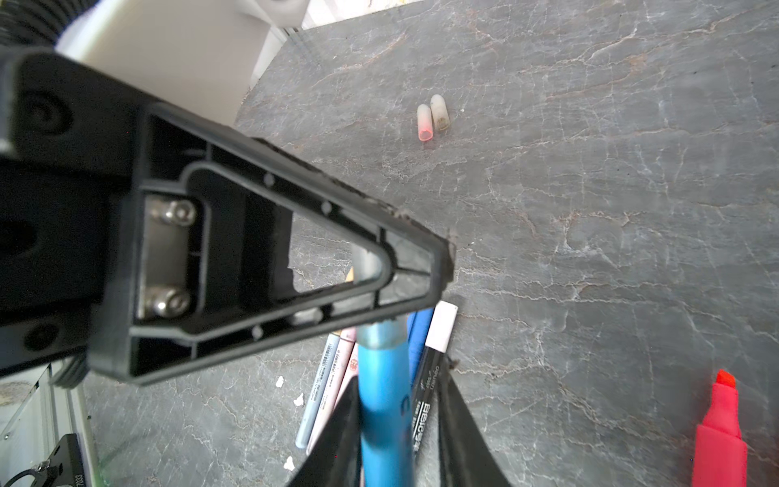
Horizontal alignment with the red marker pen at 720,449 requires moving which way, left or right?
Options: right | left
right
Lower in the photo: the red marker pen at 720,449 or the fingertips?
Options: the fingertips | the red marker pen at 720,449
the red marker pen at 720,449
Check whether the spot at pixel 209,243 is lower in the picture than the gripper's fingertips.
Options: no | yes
no
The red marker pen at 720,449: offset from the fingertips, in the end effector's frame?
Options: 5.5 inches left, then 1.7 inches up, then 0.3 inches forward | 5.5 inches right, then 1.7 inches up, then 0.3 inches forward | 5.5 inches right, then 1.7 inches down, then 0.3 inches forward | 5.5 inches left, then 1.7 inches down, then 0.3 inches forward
5.5 inches right, then 1.7 inches down, then 0.3 inches forward
